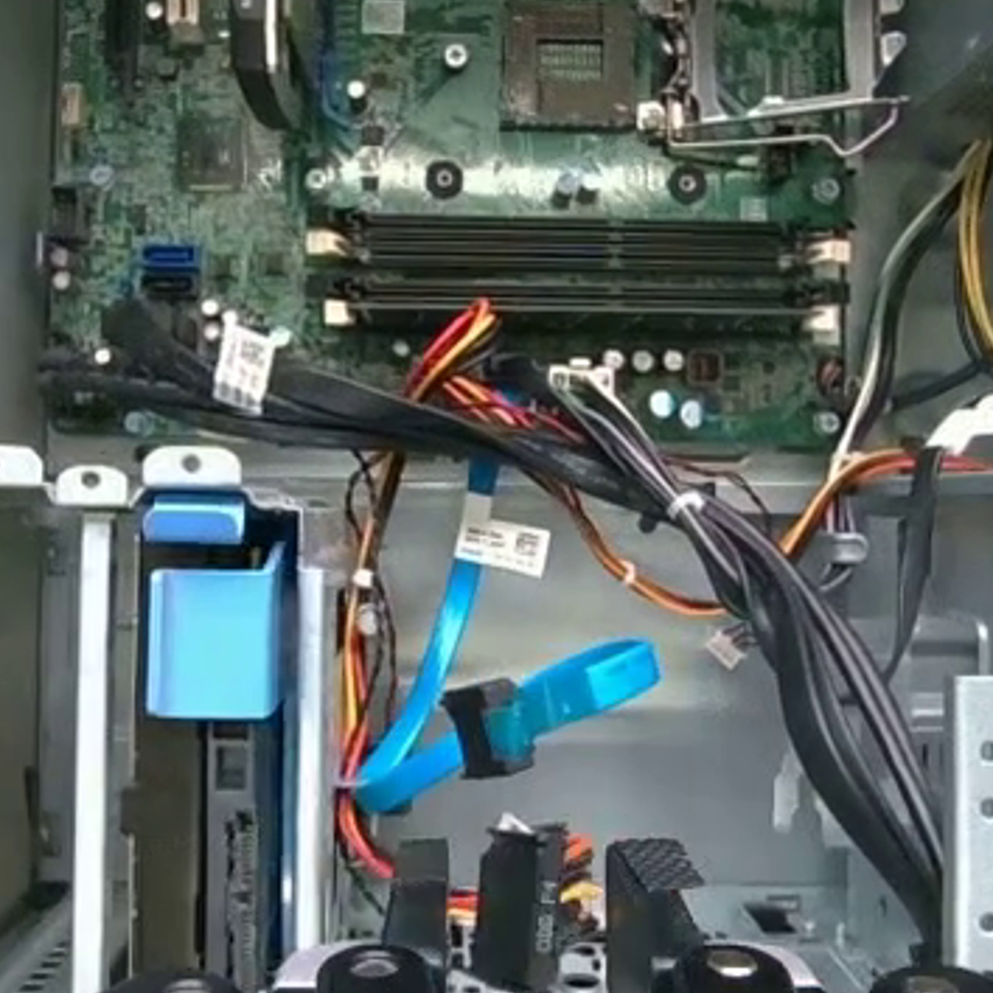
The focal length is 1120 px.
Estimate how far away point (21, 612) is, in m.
0.329
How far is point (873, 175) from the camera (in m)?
0.354
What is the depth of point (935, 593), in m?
0.277
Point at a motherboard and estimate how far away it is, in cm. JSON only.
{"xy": [422, 46], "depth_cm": 34.4}
